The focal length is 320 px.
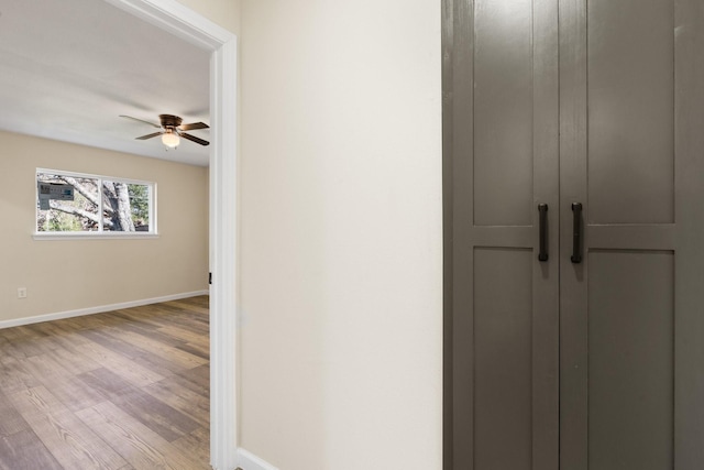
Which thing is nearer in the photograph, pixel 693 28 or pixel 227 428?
pixel 693 28

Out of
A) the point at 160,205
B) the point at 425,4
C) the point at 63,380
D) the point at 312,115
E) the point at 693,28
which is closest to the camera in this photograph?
the point at 693,28

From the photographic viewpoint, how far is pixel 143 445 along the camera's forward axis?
6.06 feet

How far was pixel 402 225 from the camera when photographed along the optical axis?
1.15m

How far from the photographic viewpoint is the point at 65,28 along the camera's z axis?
6.45 feet

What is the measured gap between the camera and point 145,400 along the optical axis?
7.71 feet

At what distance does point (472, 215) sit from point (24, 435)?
282 cm

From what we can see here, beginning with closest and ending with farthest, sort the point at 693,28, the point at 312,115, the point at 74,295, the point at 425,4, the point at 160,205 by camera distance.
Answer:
the point at 693,28
the point at 425,4
the point at 312,115
the point at 74,295
the point at 160,205

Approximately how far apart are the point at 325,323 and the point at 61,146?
5154 millimetres

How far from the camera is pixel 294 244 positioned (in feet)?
4.74

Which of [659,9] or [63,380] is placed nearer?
[659,9]

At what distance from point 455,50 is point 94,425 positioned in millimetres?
2842

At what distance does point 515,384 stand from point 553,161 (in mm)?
649

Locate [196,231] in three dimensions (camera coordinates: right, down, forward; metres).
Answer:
(-2.95, -0.06, 6.10)

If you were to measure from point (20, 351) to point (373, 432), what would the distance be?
4012 millimetres

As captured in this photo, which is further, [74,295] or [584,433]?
[74,295]

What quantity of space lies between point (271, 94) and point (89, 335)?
13.1 feet

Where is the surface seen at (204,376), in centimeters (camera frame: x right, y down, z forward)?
(-125, 120, 271)

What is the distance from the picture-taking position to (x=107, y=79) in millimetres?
2619

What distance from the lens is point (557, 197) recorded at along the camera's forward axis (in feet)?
2.88

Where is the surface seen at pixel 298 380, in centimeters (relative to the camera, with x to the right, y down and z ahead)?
(-24, 65, 144)

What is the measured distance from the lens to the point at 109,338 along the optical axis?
12.1 ft

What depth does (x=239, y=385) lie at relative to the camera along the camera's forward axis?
5.46 feet
